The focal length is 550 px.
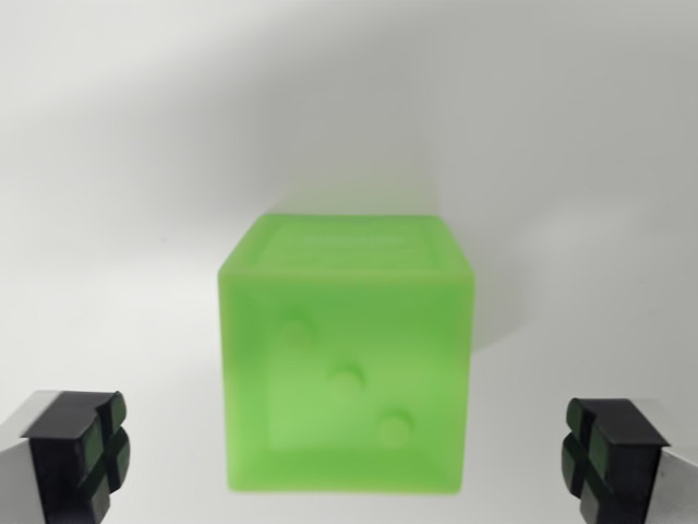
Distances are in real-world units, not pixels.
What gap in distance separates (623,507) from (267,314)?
0.234 feet

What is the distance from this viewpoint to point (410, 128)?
0.153 meters

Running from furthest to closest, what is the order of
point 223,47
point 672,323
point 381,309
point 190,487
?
point 190,487 → point 672,323 → point 223,47 → point 381,309

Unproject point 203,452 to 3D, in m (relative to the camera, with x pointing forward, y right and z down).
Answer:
(0.184, -0.051, 0.063)

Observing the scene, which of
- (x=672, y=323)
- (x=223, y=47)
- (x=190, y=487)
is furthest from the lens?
(x=190, y=487)

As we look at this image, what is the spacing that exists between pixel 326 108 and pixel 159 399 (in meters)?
0.106

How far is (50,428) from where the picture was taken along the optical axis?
9.1 cm

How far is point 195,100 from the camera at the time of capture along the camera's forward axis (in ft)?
0.499

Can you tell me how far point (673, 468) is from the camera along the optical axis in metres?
0.086

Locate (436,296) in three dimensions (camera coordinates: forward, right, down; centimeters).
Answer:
(11.0, 1.6, 0.6)

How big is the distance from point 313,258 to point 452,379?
39mm

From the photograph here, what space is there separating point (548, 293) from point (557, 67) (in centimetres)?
6.4

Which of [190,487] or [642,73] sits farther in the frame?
[190,487]

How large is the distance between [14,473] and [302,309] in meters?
0.055

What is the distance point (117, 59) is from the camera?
149 millimetres

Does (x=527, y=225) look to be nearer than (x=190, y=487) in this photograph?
Yes

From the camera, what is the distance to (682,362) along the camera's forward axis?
0.565 feet

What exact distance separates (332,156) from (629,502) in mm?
108

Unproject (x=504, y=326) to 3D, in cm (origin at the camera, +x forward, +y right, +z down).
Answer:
(17.0, 4.5, 1.9)

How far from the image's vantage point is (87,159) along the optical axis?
0.516ft

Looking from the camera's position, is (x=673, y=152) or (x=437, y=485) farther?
(x=673, y=152)

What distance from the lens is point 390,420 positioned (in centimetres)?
11.9

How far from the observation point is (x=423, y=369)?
11.4cm
